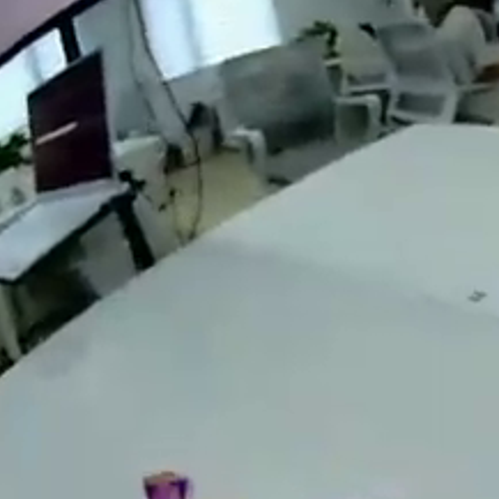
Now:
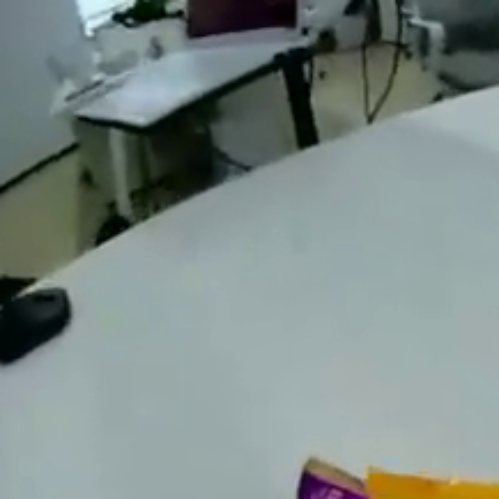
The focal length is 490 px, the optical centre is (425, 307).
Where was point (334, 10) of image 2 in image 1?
[177, 126]
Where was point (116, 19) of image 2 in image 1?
out of view
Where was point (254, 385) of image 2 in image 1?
[109, 444]
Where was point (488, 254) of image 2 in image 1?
[254, 327]
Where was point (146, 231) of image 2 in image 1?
[34, 357]
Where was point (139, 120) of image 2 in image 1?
[9, 275]
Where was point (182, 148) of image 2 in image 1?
[55, 287]
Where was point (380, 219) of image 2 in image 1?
[185, 319]
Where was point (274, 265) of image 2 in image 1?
[117, 367]
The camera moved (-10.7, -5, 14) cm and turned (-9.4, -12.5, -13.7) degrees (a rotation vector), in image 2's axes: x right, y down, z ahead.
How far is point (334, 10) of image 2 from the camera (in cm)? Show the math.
In image 1: (177, 126)
Lens distortion: too large to triangulate
Depth ≈ 407.4 cm
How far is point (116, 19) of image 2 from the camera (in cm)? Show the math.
In image 1: out of view, so can't triangulate
Depth ≈ 175.2 cm
